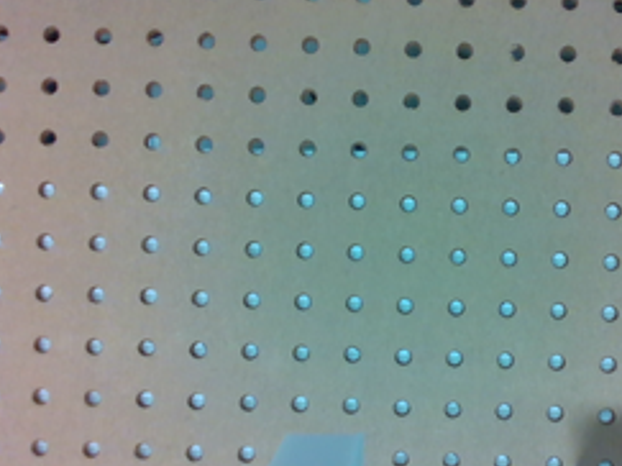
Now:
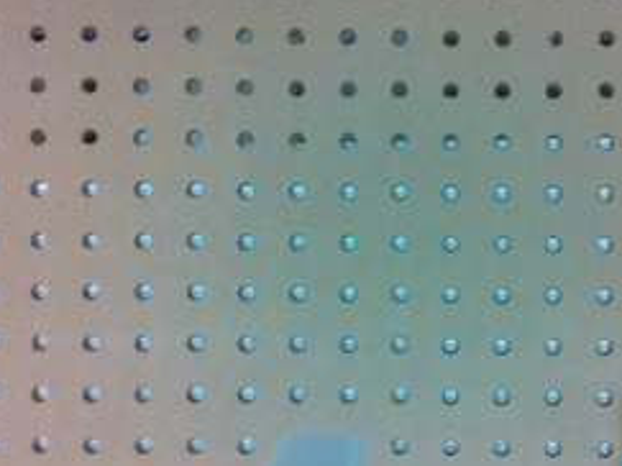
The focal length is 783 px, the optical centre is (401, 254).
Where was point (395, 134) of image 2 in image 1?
[354, 143]
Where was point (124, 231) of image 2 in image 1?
[79, 233]
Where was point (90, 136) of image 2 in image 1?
[49, 137]
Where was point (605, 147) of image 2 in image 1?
[563, 162]
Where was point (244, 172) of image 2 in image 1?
[201, 177]
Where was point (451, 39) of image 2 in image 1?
[413, 50]
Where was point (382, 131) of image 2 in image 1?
[342, 140]
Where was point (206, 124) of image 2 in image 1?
[164, 127]
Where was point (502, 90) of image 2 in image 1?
[463, 103]
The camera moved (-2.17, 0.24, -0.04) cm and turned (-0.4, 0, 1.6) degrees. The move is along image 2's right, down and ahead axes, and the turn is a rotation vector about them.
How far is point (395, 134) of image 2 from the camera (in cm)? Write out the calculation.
In image 1: (354, 143)
Lens distortion: small
Without the rotation = (354, 143) rotated by (0.4, 0, -1.6) degrees = (351, 139)
Shift in x = 351 - 395 = -44 px
Pixels from centre = 351 - 401 = -50 px
Depth = (focal length * move right - pixels from centre * move ahead) / shift = (783 * (-2.17) - (-50) * (-0.04)) / (-44) = (-1699.11 - 2) / (-44) = -1701.11 / (-44) = 38.7 cm
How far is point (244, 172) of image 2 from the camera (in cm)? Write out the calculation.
In image 1: (201, 177)
Lens distortion: small
Without the rotation = (201, 177) rotated by (0.4, 0, -1.6) degrees = (199, 177)
Shift in x = 199 - 244 = -45 px
Pixels from centre = 199 - 401 = -202 px
Depth = (focal length * move right - pixels from centre * move ahead) / shift = (783 * (-2.17) - (-202) * (-0.04)) / (-45) = (-1699.11 - 8.08) / (-45) = -1707.19 / (-45) = 37.9 cm
